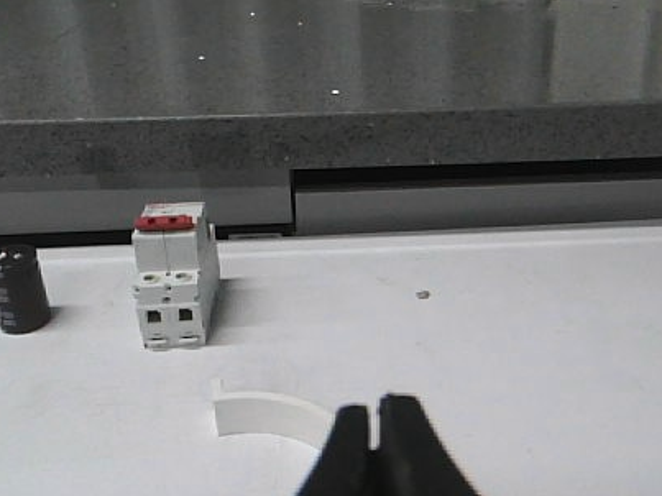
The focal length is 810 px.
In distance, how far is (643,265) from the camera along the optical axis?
0.532m

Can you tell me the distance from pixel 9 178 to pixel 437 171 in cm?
30.0

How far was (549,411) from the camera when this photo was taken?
0.404m

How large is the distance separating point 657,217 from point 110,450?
16.54 inches

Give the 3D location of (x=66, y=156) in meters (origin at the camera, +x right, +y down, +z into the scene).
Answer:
(-0.175, -0.061, 0.549)

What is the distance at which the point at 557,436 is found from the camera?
0.387m

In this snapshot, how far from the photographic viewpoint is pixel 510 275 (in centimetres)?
52.9

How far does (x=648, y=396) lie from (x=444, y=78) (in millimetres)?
292

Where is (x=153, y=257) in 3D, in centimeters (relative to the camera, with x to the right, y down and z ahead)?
(-9.9, 0.5, 45.9)

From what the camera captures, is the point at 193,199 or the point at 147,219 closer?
the point at 147,219

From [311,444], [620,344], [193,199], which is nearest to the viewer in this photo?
[311,444]

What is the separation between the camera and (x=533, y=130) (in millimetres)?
543

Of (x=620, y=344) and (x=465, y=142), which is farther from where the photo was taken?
(x=465, y=142)

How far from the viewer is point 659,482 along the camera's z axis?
0.358 meters

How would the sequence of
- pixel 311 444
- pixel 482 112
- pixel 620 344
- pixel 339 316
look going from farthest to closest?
pixel 482 112 > pixel 339 316 > pixel 620 344 > pixel 311 444

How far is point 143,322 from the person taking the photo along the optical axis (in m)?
0.462

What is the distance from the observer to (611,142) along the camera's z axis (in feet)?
1.793

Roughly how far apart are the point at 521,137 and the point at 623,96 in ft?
0.252

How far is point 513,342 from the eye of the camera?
1.510ft

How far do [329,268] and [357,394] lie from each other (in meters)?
0.138

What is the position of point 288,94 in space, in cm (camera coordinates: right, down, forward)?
(-3.0, -11.0, 57.8)

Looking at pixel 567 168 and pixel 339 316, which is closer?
pixel 339 316

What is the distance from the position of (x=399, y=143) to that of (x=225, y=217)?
13.9cm
